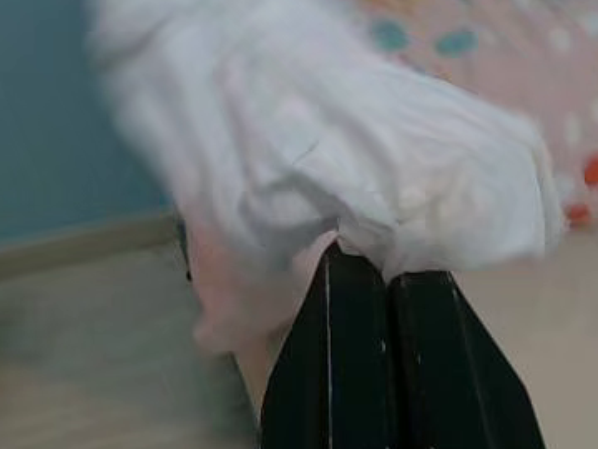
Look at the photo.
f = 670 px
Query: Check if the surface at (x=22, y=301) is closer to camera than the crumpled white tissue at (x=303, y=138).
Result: nope
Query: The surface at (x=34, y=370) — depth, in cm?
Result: 96.6 centimeters
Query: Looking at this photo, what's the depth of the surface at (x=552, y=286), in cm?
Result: 51.7 centimeters
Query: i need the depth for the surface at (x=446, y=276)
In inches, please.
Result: 3.6 inches
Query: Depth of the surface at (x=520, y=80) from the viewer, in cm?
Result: 47.5 centimeters
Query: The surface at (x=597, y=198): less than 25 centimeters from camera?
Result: nope
